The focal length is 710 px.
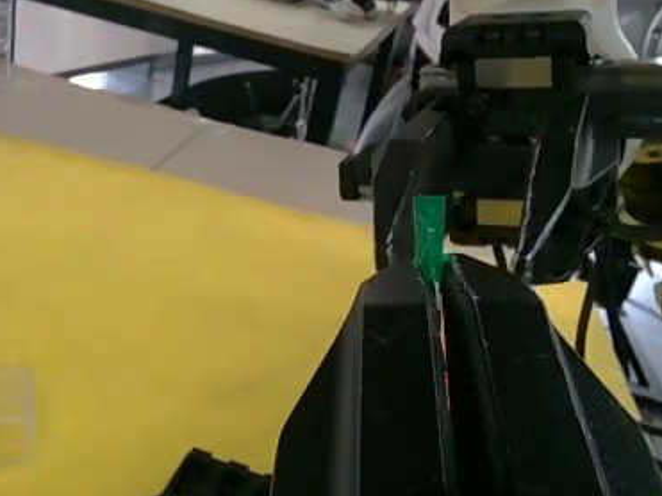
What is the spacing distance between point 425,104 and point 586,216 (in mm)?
54

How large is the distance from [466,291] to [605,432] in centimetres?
2.3

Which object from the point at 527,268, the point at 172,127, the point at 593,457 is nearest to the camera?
the point at 593,457

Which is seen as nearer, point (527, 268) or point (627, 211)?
point (527, 268)

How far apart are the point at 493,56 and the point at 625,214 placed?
184 millimetres

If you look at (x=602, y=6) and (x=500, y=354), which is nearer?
(x=500, y=354)

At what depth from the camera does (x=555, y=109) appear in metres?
0.17

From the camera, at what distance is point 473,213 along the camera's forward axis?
19.4 cm

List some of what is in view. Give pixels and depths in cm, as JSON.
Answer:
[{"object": "green fuse", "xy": [427, 241], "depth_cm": 9.6}]

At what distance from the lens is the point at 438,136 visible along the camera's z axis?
0.18 metres

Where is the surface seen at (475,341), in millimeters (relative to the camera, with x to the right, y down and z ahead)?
(15, 10, 72)

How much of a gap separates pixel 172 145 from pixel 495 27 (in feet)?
1.78

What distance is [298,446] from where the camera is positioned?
2.55 inches

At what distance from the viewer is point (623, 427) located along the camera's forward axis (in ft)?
0.21

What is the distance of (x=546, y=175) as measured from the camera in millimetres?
155

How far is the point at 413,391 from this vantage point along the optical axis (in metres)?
0.07

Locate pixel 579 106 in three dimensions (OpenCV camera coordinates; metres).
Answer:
(0.062, -0.036, 0.171)

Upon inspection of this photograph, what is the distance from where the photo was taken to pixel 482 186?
0.625 feet
